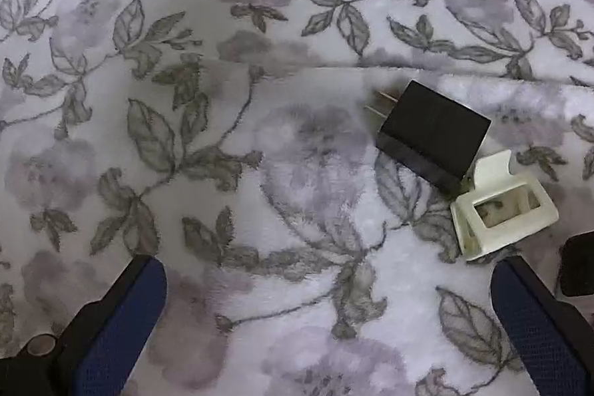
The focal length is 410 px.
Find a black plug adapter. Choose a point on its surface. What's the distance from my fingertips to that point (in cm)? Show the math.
Where the fingertips would meet: pixel (325, 251), depth ≈ 13.1 cm
Black plug adapter: pixel (436, 136), depth ≈ 20.8 cm
Ahead = object depth - fingertip depth = 20.8 - 13.1 = 7.7 cm
Right of the fingertips ≈ 5.8 cm
Down from the fingertips ≈ -3.9 cm
Straight-line distance = √(ahead² + right² + down²) = √(7.7² + 5.8² + (-3.9)²) = 10.4 cm
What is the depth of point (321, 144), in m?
0.23
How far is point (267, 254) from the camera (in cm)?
20.7
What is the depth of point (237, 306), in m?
0.20
